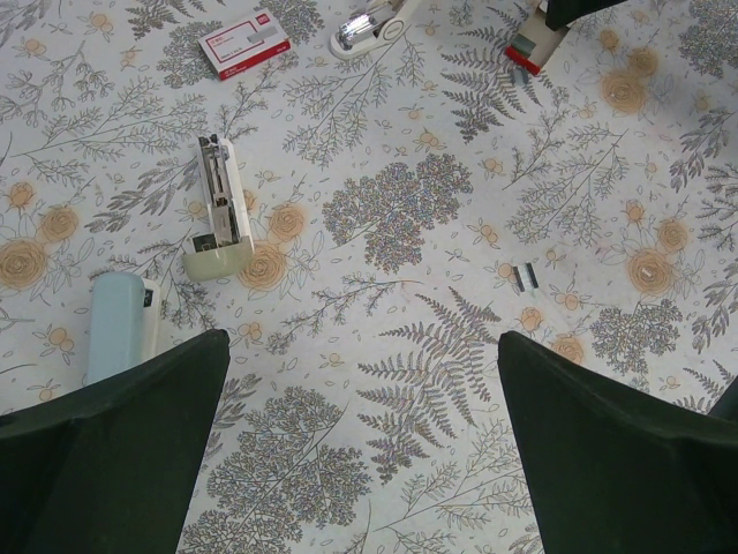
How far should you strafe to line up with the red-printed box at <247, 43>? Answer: Left by 10.1 centimetres
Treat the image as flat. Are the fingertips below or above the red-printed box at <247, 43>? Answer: Below
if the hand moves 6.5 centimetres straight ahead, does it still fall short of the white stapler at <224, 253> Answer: Yep
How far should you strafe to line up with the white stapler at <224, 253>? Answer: Left by 8.9 centimetres
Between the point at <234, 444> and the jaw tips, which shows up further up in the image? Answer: The jaw tips
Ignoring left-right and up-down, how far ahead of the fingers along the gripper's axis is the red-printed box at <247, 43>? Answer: About 31.8 centimetres
